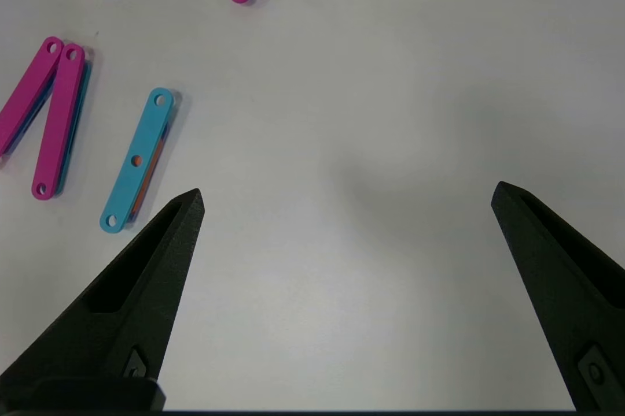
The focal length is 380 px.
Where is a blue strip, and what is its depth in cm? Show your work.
Pixel: (155, 114)
Endpoints: (109, 232), (166, 89)
Apparent span = √((166 − 109)² + (232 − 89)²) = 154 px
Physical span ≈ 11.8 cm
Distance from the camera = focal length × physical span ÷ apparent span = 380 × 11.8 ÷ 154 = 29.1 cm
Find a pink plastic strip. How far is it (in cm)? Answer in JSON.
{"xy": [40, 71], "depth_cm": 30.7}
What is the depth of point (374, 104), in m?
0.272
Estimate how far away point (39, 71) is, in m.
0.307
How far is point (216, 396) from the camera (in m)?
0.279
